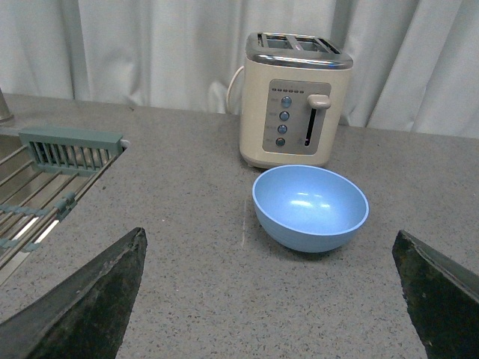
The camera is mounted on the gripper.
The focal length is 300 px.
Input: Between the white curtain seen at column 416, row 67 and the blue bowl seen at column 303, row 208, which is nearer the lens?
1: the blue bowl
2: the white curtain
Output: 1
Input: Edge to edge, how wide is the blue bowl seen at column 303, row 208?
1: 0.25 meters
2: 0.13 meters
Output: 2
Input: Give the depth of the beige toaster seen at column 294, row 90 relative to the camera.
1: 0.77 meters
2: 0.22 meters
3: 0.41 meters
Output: 3
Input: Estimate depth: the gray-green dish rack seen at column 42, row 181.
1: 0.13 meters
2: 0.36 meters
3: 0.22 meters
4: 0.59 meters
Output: 4
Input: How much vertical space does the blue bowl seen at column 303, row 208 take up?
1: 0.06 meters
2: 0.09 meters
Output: 1
